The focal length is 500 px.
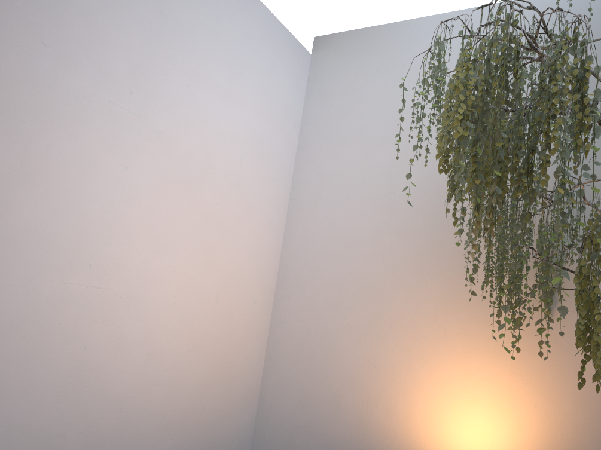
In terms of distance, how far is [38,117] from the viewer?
8.27 feet

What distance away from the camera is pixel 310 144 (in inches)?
155

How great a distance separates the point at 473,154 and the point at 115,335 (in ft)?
6.47

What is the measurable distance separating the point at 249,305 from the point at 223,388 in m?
0.54

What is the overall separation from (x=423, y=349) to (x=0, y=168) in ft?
7.15

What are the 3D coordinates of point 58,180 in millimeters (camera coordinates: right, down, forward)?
(-1005, -183, 2568)

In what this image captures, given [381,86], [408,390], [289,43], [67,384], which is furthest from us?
[289,43]

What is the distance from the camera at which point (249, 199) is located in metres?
3.54

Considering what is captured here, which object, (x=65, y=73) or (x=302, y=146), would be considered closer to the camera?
(x=65, y=73)

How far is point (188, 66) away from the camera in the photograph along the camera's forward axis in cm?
318

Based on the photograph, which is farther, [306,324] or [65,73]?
[306,324]

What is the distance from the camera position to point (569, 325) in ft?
8.21

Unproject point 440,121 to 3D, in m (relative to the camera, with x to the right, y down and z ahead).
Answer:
(0.65, -0.51, 2.39)

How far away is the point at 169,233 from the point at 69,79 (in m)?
0.84

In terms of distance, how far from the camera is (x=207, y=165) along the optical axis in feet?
10.7

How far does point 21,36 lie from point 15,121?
351mm

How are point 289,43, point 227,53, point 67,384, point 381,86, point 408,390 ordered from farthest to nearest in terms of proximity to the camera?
point 289,43, point 381,86, point 227,53, point 408,390, point 67,384

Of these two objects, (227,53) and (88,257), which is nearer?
(88,257)

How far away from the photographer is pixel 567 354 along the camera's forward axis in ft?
8.08

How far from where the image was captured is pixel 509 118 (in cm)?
206

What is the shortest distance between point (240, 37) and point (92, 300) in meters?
1.86

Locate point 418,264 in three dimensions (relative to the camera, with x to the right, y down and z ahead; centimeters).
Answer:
(74, 25, 314)

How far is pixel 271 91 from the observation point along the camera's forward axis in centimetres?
377
